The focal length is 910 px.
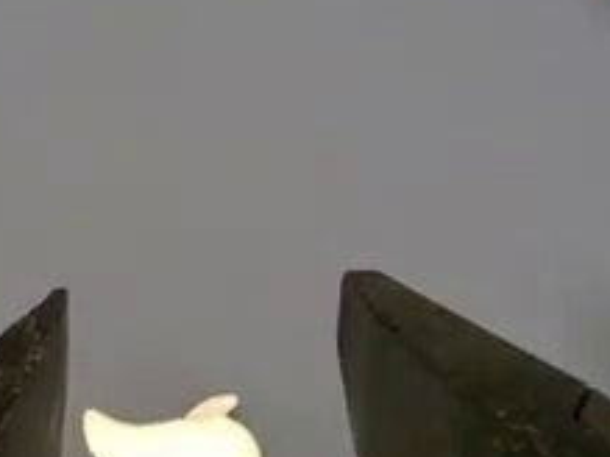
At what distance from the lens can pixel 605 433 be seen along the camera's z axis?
0.240 ft

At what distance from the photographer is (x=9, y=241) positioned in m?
0.18

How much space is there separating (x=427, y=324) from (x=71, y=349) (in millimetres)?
94

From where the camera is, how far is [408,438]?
0.09 meters

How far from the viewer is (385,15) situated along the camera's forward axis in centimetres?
22.0

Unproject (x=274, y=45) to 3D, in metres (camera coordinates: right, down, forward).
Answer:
(-0.007, -0.043, 0.212)

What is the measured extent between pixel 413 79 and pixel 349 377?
12.0 cm

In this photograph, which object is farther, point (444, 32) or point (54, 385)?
point (444, 32)

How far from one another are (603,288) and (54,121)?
0.379 ft

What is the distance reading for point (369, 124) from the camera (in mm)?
203

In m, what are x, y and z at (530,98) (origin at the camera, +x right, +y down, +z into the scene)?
(0.048, -0.029, 0.211)

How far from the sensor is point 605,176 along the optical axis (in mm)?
203

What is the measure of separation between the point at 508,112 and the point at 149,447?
0.356 feet

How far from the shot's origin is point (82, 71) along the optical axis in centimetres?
20.2

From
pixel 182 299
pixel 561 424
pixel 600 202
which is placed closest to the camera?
pixel 561 424

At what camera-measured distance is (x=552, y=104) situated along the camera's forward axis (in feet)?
0.69

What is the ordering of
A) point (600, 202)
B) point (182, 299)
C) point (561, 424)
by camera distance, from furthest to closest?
point (600, 202)
point (182, 299)
point (561, 424)

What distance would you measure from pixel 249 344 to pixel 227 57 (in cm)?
7.1

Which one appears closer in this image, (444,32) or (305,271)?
(305,271)

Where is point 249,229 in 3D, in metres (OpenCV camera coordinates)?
(-0.012, 0.000, 0.186)

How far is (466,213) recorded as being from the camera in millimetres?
194

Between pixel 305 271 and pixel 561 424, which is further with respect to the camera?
pixel 305 271
